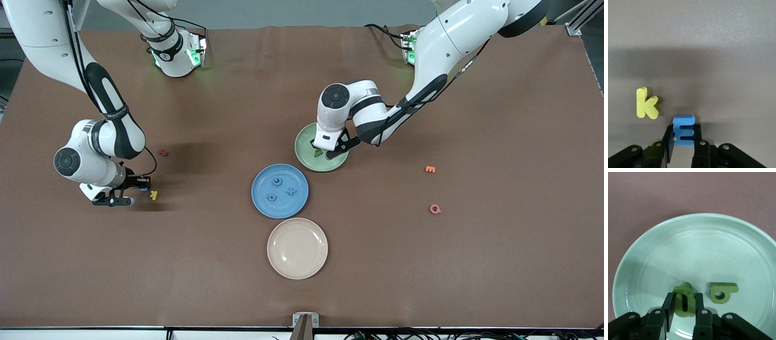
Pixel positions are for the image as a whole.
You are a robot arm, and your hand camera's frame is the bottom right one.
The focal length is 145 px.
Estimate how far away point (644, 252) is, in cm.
15.5
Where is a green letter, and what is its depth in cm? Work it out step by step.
Location: (683, 299)
Opposite edges: (674, 300), (694, 299)
Size in the image = sqrt((694 - 674)^2 + (300 - 299)^2) = 20 px
Physical size: about 2.1 cm
Distance from the camera = focal length * physical size / size in the image = 145 * 2.1 / 20 = 15.2 cm
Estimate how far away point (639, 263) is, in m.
0.161
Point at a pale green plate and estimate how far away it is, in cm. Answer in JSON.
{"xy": [696, 236], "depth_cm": 15.7}
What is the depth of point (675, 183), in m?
0.151
